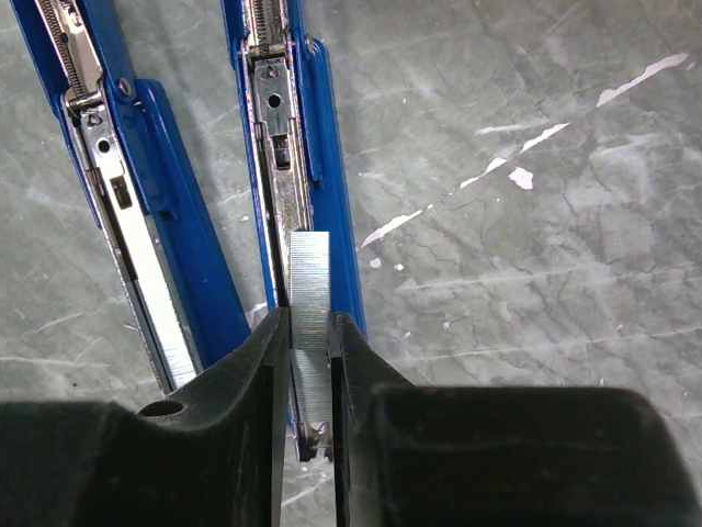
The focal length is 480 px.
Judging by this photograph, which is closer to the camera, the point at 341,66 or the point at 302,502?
the point at 341,66

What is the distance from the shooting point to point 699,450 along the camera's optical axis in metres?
0.189

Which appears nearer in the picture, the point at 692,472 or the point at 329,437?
the point at 329,437

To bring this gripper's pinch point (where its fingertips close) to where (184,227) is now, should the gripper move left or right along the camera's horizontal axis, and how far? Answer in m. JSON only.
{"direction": "left", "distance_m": 0.049}

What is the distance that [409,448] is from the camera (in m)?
0.031

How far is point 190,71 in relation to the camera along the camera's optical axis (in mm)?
169

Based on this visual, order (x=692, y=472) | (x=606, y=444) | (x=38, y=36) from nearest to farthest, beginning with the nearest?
(x=606, y=444), (x=38, y=36), (x=692, y=472)

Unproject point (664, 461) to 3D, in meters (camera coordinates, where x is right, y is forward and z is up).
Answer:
(0.020, 0.032, -0.013)

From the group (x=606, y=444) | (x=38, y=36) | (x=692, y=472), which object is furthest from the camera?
(x=692, y=472)

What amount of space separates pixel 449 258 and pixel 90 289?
0.471ft

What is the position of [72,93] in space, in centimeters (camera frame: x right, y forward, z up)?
(-8.9, 14.8, 5.4)

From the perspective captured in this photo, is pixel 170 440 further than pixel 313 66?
No

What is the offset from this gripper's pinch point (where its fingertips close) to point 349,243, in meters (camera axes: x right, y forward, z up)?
(0.011, 0.023, 0.025)

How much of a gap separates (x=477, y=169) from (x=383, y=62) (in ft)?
0.164

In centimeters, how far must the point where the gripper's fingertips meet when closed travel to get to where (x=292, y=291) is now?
1.1

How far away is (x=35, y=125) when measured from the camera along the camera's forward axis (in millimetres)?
176

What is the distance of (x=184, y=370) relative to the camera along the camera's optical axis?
0.164m

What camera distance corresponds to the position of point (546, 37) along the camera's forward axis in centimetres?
16.0

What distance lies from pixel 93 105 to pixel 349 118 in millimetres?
84

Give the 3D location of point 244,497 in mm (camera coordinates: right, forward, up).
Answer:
(-14, 63, -31)

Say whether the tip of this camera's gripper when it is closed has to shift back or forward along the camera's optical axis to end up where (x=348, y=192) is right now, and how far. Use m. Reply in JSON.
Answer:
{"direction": "forward", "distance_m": 0.026}

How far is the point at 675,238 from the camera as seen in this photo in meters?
0.172

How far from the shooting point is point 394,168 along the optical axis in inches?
6.78

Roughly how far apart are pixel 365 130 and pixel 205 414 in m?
0.125

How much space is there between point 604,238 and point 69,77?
0.190m

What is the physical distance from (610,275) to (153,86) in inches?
6.99

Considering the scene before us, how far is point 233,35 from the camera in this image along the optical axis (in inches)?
5.76
